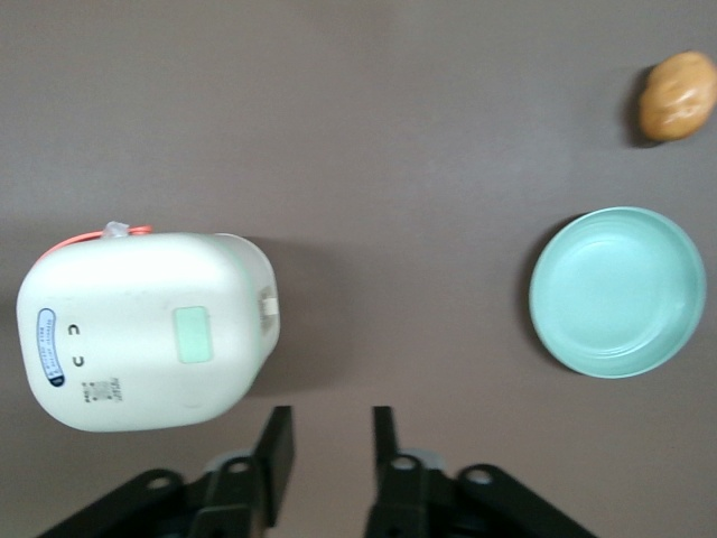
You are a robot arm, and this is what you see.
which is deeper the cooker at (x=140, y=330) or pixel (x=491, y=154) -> Pixel (x=491, y=154).
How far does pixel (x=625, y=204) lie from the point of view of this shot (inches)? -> 19.8 inches.
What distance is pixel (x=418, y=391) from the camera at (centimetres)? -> 52.7 centimetres.
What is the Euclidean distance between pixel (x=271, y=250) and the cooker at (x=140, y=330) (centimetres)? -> 20.0 centimetres.
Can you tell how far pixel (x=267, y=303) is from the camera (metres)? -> 0.431 metres.
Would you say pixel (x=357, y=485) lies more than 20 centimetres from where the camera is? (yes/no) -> Yes.
